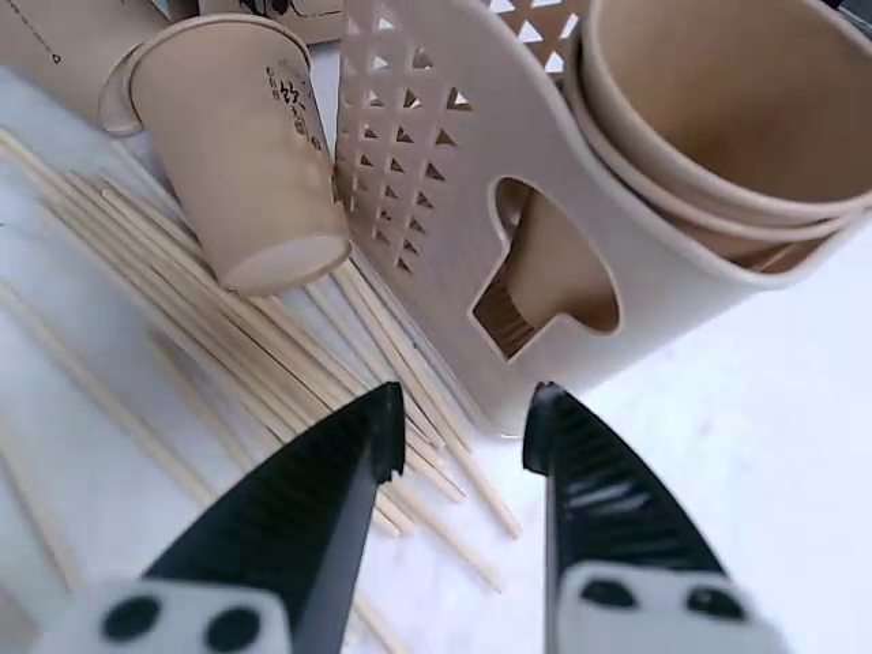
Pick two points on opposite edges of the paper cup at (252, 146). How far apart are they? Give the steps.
Real size ≈ 5.8 cm
Opposite edges: (174, 186), (317, 115)
Size in pixels = sqrt((317 - 174)^2 + (186 - 115)^2) = 160 px
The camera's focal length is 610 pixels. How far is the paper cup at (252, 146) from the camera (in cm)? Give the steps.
Distance = focal length * real size / size in pixels = 610 * 5.8 / 160 = 22.1 cm
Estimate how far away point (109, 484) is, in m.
0.22
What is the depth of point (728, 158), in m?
0.17
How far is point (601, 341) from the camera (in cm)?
16.3
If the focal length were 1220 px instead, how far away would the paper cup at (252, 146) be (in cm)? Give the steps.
Distance = focal length * real size / size in pixels = 1220 * 5.8 / 160 = 44.2 cm
